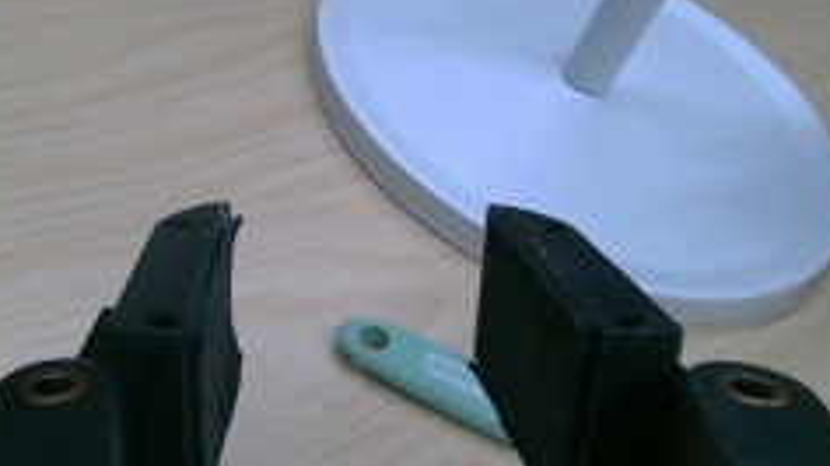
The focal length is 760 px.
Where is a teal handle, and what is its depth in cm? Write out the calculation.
Location: (404, 359)
Endpoints: (417, 398), (442, 348)
Span in the image = sqrt((442 - 417)**2 + (398 - 348)**2) = 56 px
Physical span ~ 1.5 cm
Depth = focal length * physical span / span in the image = 760 * 1.5 / 56 = 20.4 cm
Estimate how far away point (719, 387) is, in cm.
7.2
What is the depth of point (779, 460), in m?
0.06
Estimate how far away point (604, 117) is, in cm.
27.8
